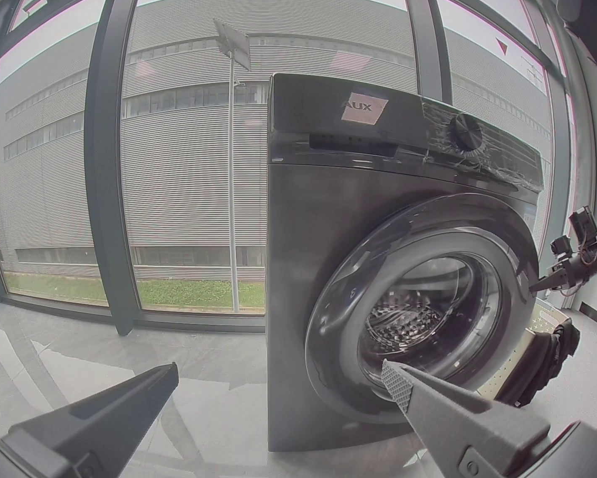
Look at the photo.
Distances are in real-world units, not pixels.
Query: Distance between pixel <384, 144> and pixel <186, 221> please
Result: approximately 34.3 inches
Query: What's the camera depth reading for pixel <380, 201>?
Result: approximately 11.3 inches
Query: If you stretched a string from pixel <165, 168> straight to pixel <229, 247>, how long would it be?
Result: approximately 17.8 inches
